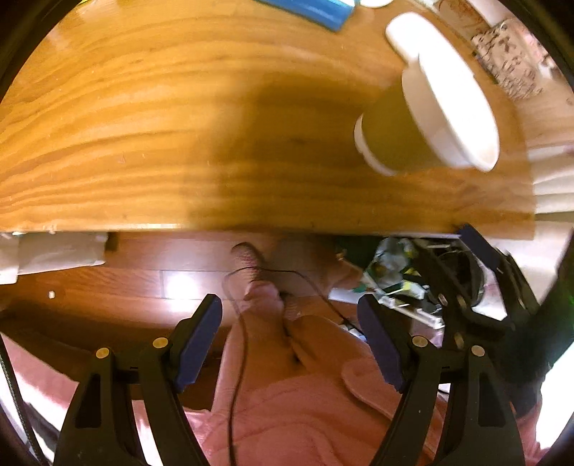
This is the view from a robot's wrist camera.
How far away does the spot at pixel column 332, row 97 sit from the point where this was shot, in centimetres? 15.6 cm
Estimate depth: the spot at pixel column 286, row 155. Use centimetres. 15.0 cm
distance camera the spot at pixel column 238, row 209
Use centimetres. 14.7 cm
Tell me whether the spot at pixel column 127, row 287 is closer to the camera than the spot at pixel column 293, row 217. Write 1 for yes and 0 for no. 0
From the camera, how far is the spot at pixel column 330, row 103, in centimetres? 15.6 cm
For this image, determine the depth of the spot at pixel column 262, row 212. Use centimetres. 15.0 cm
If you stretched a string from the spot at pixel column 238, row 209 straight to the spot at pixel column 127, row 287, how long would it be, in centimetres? 95.5 cm
